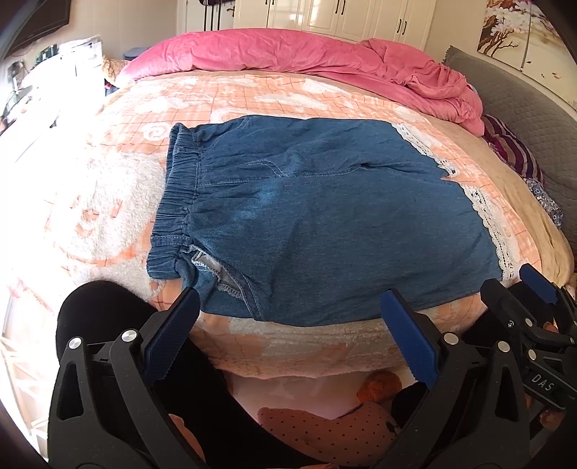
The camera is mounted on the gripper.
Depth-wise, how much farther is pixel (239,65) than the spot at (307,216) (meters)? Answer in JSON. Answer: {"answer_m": 0.473}
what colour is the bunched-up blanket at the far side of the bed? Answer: The bunched-up blanket is pink.
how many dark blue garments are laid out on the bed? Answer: There is one dark blue garment on the bed.
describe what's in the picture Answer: A dark blue garment with ribbed and lace-like trim lies spread on a bed with a patterned sheet, with a bunched-up blanket behind it and black gripper parts in the foreground.
